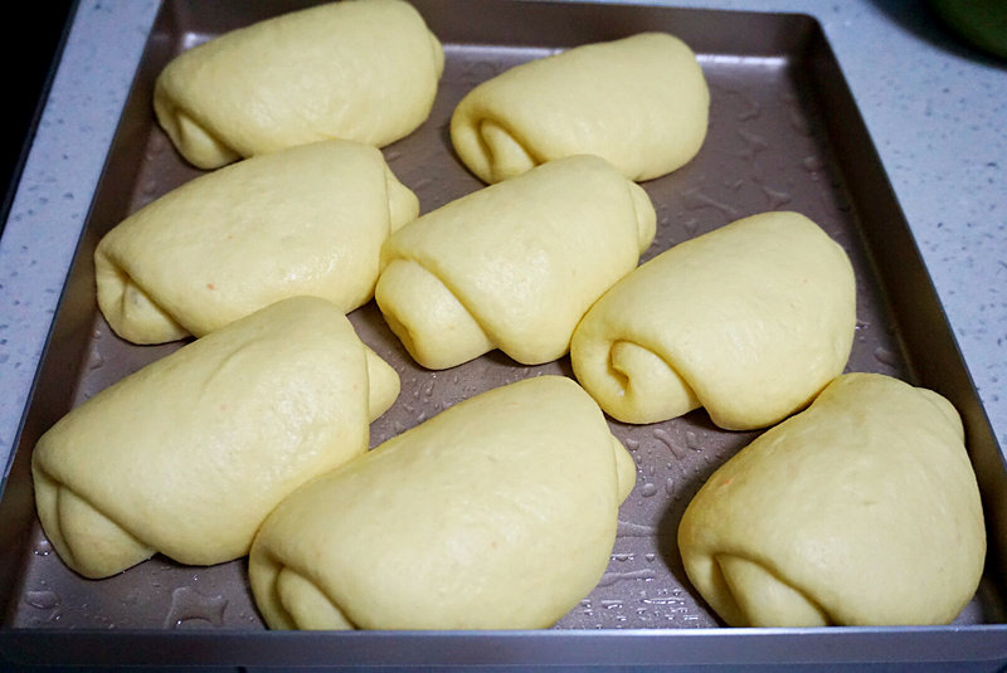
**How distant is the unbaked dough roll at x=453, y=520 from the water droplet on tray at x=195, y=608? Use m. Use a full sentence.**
The unbaked dough roll at x=453, y=520 lies at a distance from the water droplet on tray at x=195, y=608 of about 0.086 m.

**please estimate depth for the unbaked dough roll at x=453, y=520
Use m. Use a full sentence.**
The depth of the unbaked dough roll at x=453, y=520 is 0.375 m.

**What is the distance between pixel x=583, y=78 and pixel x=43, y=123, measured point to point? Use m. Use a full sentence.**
Pixel x=43, y=123 lies at a distance from pixel x=583, y=78 of about 0.207 m.

